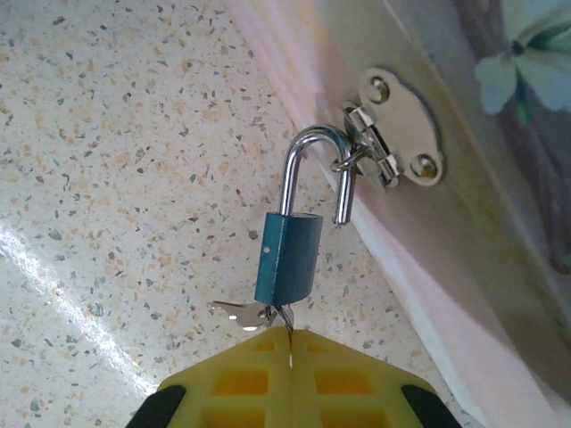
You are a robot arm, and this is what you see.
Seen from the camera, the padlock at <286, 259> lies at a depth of 92 mm.
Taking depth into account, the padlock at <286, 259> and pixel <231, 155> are 57 mm apart.
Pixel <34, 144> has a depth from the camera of 123 mm.
